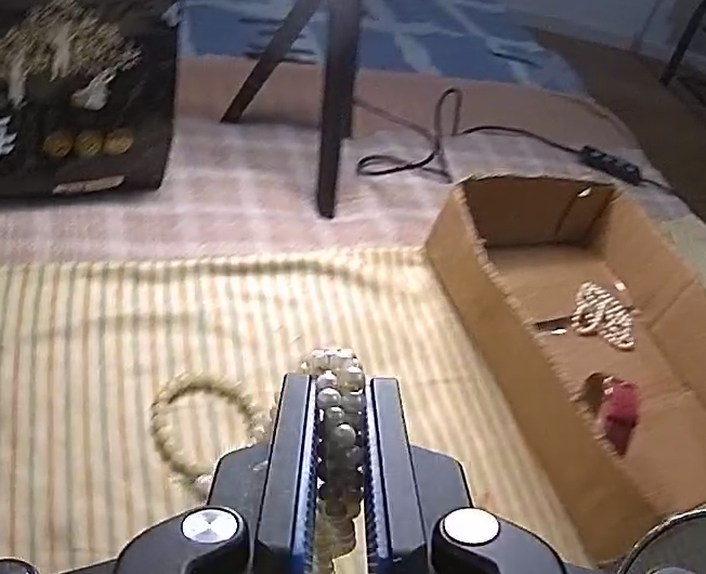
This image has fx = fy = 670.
more remote of the spot at pixel <226, 321> and the spot at pixel <8, 340> - the spot at pixel <226, 321>
more remote of the spot at pixel <486, 11> and the spot at pixel <316, 250> - the spot at pixel <486, 11>
more remote of the spot at pixel <102, 381> and the spot at pixel <445, 127> - the spot at pixel <445, 127>
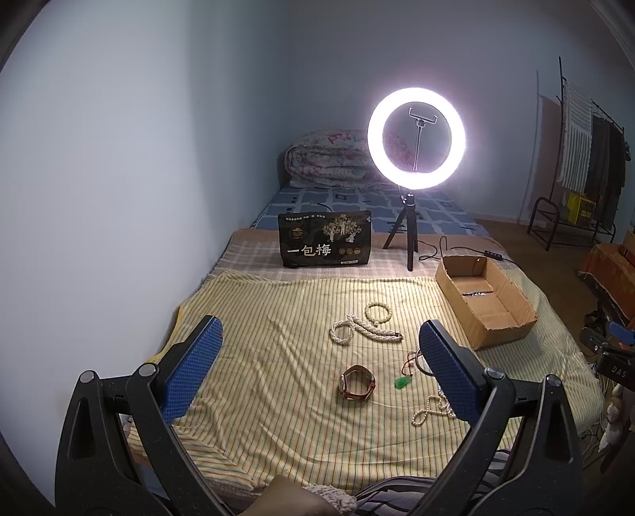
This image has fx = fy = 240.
more remote of the spot at pixel <326, 359> and the spot at pixel <297, 307> - the spot at pixel <297, 307>
more remote of the spot at pixel <292, 333> and the spot at pixel <197, 273> - the spot at pixel <197, 273>
more remote of the spot at pixel <273, 374> and the spot at pixel <282, 295> - the spot at pixel <282, 295>
